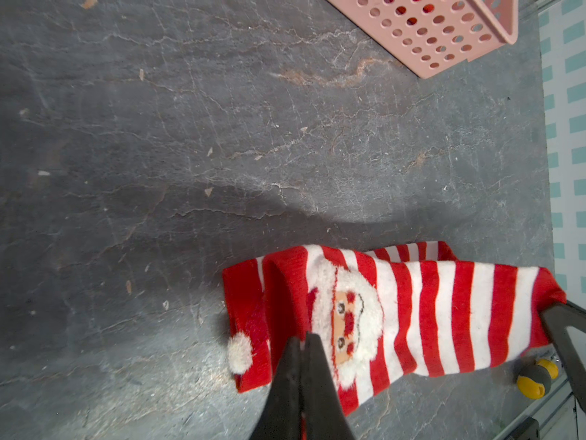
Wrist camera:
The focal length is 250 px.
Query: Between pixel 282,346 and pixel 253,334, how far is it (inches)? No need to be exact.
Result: Approx. 2 inches
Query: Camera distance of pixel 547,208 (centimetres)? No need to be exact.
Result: Approx. 46 centimetres
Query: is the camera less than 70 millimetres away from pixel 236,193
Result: No
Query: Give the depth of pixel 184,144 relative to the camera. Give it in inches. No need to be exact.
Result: Approx. 6 inches
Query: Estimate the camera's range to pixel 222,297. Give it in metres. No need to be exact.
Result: Approx. 0.16 metres
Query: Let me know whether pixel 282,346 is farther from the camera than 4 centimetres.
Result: Yes
